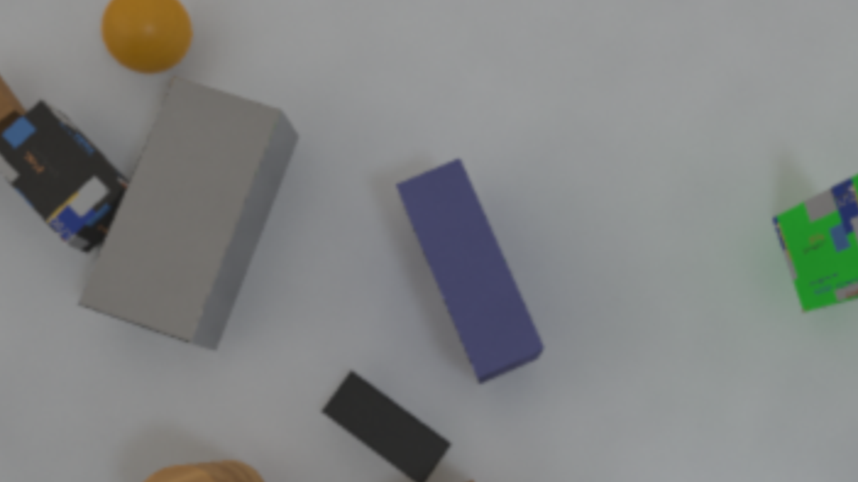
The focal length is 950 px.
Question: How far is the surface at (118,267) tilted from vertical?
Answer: 90 degrees

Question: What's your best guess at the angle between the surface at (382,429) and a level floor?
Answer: 0 degrees

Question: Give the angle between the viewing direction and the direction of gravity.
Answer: 12 degrees

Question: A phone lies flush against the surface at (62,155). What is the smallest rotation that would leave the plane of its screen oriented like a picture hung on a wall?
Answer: 90 degrees

